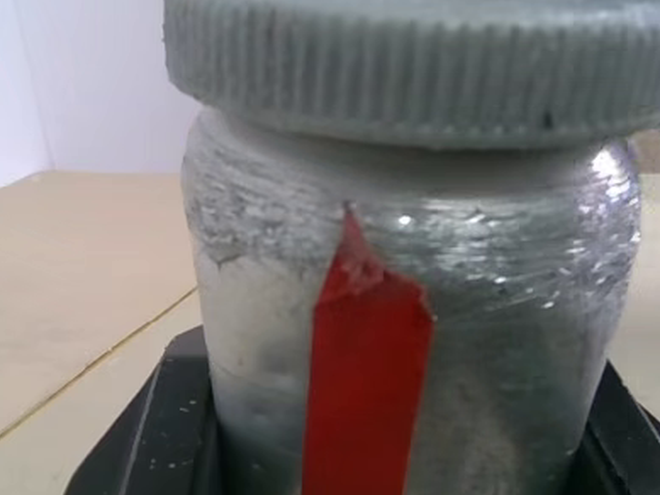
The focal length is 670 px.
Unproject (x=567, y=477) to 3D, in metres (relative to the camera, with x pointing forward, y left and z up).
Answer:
(0.067, -0.024, -0.023)

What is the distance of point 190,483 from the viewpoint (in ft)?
0.192

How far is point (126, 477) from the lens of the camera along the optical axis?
6.0 centimetres

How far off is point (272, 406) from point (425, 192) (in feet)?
0.078

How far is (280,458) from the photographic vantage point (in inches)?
2.45

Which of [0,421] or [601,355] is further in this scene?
[0,421]

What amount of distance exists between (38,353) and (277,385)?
0.992 feet

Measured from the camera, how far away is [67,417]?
10.58 inches

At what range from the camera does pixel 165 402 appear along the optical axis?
0.068 metres

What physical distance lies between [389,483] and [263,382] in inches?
0.57

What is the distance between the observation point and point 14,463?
0.241m

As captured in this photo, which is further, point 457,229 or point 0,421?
point 0,421

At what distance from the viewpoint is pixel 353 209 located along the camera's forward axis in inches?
2.16

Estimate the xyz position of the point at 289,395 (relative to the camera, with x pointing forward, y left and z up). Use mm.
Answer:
(59, 4, -13)

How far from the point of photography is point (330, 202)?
0.182ft

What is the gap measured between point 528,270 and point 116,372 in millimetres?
279

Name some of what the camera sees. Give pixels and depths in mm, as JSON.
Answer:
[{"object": "jar", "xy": [472, 346], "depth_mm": 55}]
